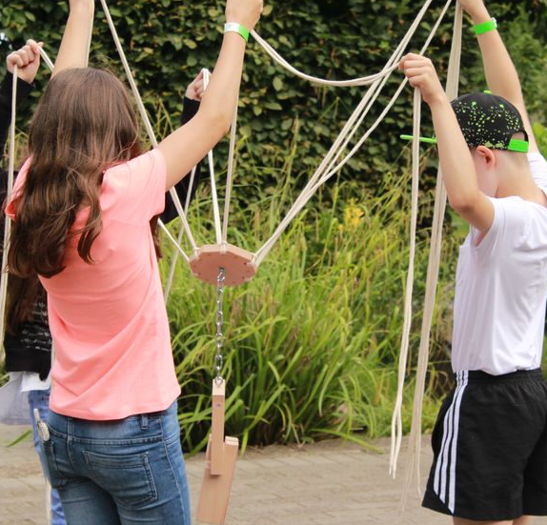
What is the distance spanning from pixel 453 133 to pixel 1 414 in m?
1.70

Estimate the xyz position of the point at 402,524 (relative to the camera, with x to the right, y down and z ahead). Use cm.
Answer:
(59, 120, 502)

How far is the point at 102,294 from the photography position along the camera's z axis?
2.41 m

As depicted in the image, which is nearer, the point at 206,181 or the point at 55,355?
the point at 55,355

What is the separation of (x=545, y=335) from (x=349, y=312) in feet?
7.17

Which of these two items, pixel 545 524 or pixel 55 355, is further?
pixel 545 524

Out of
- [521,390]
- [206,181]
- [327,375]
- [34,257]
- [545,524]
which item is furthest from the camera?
[206,181]

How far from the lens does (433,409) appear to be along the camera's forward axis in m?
6.81

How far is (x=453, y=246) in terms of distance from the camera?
8.52m

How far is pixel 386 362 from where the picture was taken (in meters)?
7.52

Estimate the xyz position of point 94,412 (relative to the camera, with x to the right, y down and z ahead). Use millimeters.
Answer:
(-395, 330, 2406)

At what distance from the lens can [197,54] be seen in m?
8.71

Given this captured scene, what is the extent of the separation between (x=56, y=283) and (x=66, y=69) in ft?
1.75

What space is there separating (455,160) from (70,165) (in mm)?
946

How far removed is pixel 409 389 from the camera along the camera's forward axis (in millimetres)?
7129

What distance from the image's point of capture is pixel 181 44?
8548mm

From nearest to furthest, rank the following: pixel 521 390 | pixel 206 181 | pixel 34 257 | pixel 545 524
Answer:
1. pixel 34 257
2. pixel 521 390
3. pixel 545 524
4. pixel 206 181

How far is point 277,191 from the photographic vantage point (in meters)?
8.16

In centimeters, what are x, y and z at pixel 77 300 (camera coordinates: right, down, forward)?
(-44, 9, 244)

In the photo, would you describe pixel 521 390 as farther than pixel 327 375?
No

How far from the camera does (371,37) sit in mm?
9241

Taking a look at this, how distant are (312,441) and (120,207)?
13.9 feet

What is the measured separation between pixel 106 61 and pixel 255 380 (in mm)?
3148
